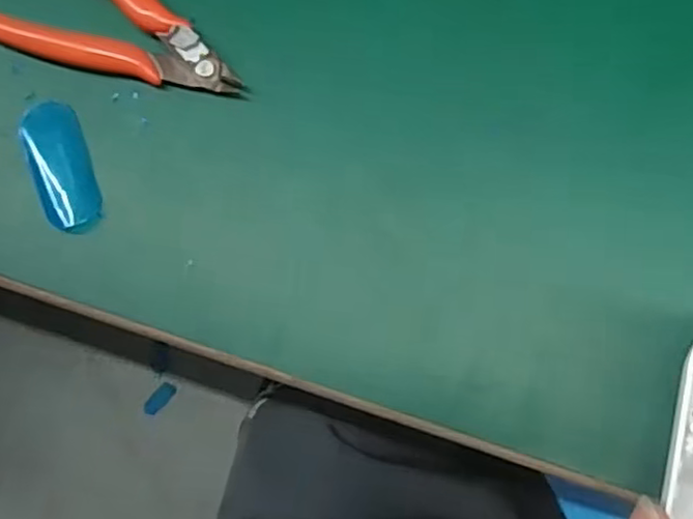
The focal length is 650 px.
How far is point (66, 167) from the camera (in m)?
0.269
